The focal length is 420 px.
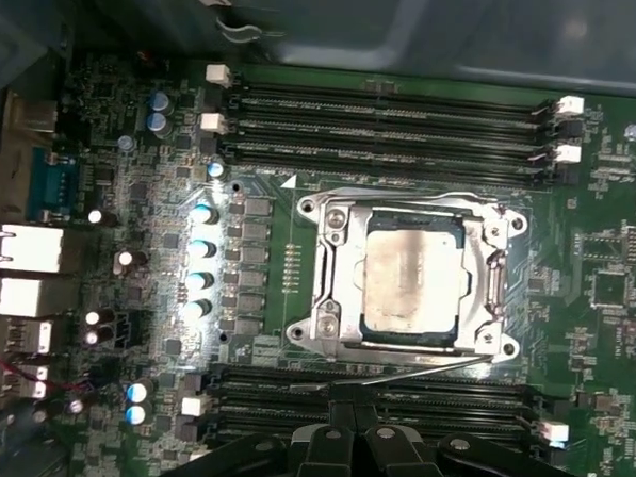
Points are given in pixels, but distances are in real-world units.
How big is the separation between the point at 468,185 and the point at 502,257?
0.115 feet

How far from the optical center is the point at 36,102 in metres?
0.16

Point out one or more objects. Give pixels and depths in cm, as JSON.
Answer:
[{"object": "green board", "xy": [603, 248], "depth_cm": 18.9}, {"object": "metal socket", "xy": [325, 283], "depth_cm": 18.3}, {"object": "shiny cpu", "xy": [413, 275], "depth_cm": 18.0}]

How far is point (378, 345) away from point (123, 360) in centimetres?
11.3

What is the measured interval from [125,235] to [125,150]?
0.125ft

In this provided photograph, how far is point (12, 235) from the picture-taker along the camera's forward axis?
157 millimetres

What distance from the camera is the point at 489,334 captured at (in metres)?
0.18

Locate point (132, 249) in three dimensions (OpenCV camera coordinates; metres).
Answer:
(-0.082, 0.005, 0.188)

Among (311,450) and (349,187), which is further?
(349,187)

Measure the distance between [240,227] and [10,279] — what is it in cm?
8.9

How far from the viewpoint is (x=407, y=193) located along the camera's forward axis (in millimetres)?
187

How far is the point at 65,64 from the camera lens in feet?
0.62

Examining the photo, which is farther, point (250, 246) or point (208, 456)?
point (250, 246)

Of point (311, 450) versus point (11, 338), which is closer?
point (311, 450)

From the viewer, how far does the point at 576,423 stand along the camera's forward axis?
18.6 centimetres

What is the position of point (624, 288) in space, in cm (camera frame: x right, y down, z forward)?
(14.1, 2.3, 18.9)

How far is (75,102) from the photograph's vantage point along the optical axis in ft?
0.61

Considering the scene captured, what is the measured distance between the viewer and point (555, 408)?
6.59 inches
